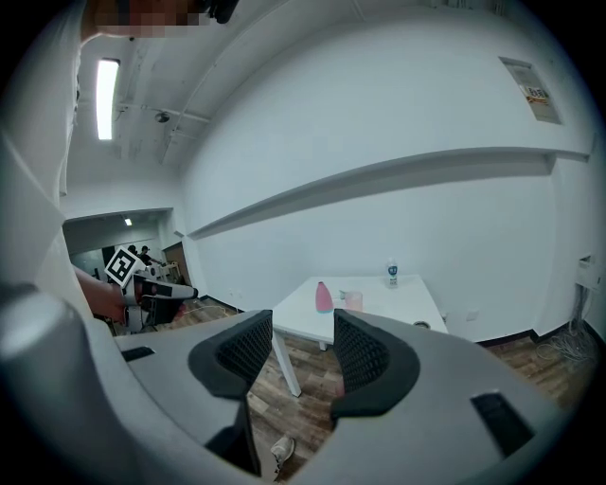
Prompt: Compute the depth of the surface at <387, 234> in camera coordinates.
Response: Somewhere near 88.9 cm.

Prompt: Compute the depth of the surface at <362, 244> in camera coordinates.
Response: Somewhere near 99.1 cm.

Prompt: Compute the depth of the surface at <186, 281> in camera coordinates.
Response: Somewhere near 376.3 cm.

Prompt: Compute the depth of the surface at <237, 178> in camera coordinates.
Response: Somewhere near 141.1 cm.

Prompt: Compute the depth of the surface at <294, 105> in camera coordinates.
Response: Somewhere near 93.7 cm.

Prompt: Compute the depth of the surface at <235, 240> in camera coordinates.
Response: Somewhere near 182.6 cm.

